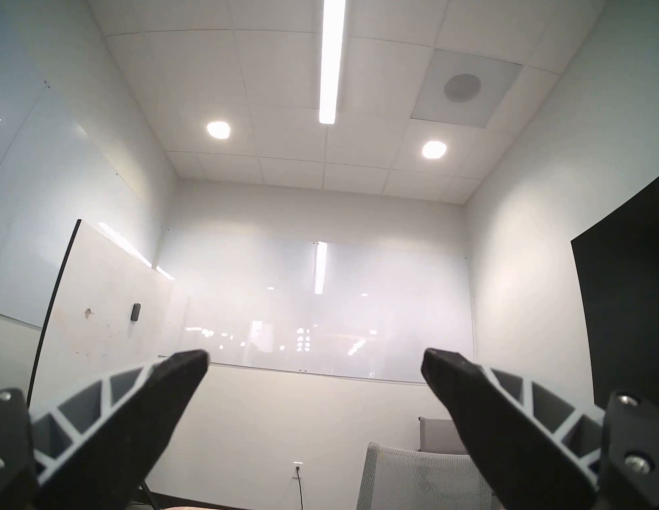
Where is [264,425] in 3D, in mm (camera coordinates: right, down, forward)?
(-518, 1374, 2465)

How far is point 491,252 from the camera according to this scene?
8.815 feet

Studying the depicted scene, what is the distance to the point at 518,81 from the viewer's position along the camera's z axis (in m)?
1.98

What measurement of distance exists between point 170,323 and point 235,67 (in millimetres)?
2146

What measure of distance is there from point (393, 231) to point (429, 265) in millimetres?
480

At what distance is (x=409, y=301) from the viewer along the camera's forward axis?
293.3cm

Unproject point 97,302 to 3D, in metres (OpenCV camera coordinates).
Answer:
(-1.355, 0.267, 1.723)

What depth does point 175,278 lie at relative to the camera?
293.5 centimetres

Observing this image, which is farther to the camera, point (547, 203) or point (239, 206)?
point (239, 206)

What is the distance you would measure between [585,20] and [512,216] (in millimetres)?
1405

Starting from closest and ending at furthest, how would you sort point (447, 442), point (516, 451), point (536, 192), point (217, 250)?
point (516, 451) < point (536, 192) < point (447, 442) < point (217, 250)

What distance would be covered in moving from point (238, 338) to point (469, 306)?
210.2 cm

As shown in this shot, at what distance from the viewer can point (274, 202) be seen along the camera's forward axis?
10.822 feet

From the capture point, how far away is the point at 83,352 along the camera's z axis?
161.0 centimetres

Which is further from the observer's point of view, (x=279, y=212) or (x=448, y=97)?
(x=279, y=212)

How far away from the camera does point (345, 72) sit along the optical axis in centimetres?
208.3

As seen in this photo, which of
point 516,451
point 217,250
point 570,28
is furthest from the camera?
point 217,250

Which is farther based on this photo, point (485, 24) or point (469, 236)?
point (469, 236)

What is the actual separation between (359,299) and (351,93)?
1.68 m

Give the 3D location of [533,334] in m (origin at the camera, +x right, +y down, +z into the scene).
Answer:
(1.335, 0.507, 1.998)

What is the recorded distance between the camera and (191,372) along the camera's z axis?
0.301 feet

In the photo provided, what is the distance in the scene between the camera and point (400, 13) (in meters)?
1.69

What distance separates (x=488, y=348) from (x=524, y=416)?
9.460ft
